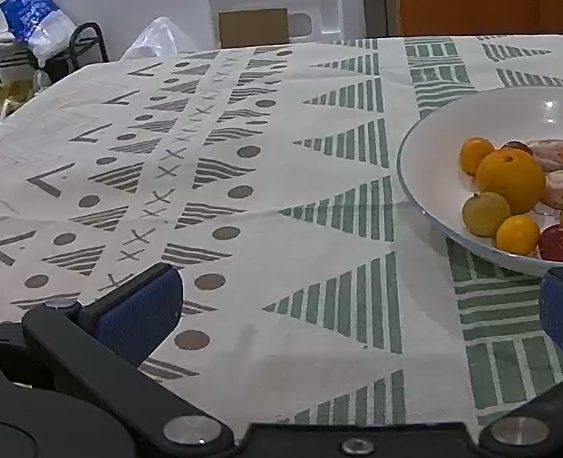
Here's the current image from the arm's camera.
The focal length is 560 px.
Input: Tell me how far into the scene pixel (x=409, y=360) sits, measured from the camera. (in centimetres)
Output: 25.7 centimetres
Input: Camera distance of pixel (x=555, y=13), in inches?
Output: 30.1 inches
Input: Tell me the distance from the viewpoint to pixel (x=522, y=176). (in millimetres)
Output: 302 millimetres
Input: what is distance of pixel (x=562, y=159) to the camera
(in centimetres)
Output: 33.0 centimetres
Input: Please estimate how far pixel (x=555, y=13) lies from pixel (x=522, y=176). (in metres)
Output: 0.627 metres
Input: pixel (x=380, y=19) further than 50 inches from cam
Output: yes
